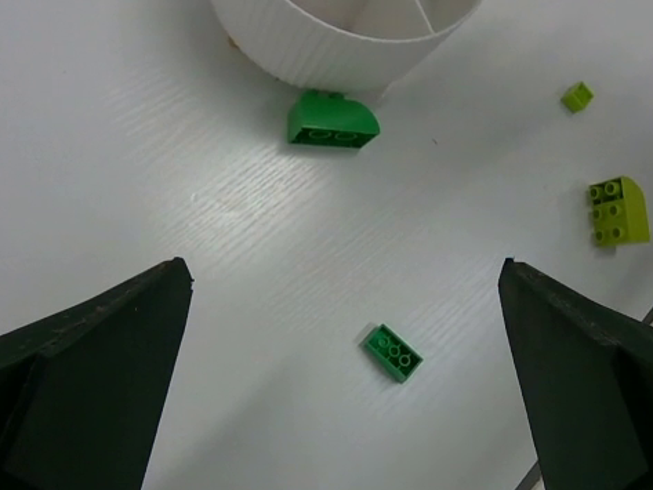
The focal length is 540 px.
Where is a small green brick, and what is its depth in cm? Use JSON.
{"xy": [384, 345], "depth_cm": 31.6}
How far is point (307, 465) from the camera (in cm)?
29.4
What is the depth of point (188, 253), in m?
0.293
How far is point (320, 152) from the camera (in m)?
0.332
